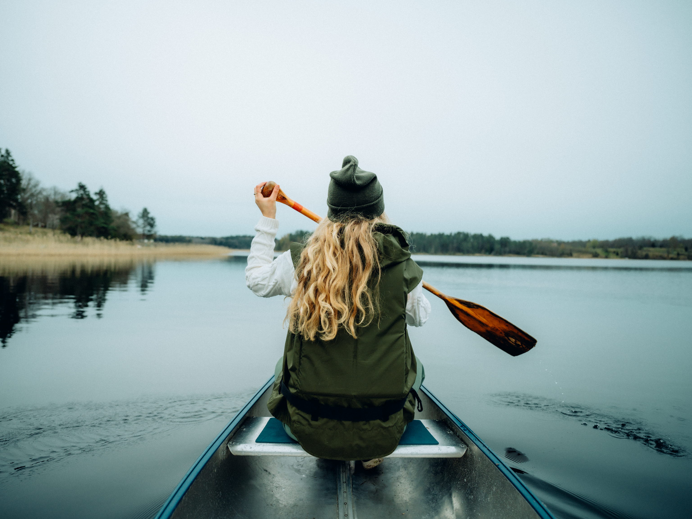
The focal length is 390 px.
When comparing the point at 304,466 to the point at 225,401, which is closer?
the point at 304,466

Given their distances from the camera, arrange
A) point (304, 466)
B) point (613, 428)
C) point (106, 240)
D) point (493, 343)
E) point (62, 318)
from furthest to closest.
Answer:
1. point (106, 240)
2. point (62, 318)
3. point (613, 428)
4. point (493, 343)
5. point (304, 466)

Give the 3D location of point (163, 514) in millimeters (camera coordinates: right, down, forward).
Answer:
(-682, 951, 1469)

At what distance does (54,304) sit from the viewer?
33.5 feet

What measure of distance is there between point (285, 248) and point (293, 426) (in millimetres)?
52201

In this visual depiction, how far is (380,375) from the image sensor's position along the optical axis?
1.59 m

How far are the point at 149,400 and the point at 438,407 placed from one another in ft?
11.6

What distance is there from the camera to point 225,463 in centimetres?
210

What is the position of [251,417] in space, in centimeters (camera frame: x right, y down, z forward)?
(-61, 101, 252)

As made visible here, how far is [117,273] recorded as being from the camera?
19936 millimetres

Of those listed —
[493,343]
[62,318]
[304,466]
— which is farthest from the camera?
[62,318]

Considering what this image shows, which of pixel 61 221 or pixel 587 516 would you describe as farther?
pixel 61 221

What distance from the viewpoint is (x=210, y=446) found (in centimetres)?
202

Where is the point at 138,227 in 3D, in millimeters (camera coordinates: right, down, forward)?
(-37266, -5822, 70882)

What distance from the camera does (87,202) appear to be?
36.7 metres

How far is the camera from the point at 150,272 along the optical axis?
22.7m

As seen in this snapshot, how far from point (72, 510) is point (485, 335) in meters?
3.38

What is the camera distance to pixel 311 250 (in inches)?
64.2

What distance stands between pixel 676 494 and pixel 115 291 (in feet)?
48.0

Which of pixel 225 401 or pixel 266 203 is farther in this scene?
pixel 225 401

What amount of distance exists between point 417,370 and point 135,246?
41166mm

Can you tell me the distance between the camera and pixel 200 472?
180 cm

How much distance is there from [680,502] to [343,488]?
9.34 ft
